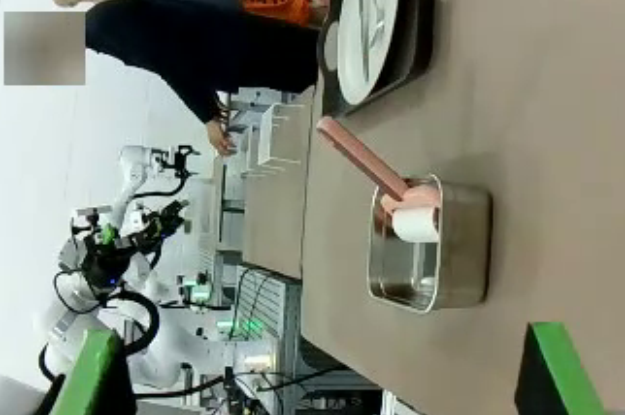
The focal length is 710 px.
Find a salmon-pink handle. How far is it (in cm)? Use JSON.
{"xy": [363, 159], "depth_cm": 67.9}
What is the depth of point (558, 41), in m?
0.554
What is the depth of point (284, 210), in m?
2.213
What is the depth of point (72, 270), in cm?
121.3
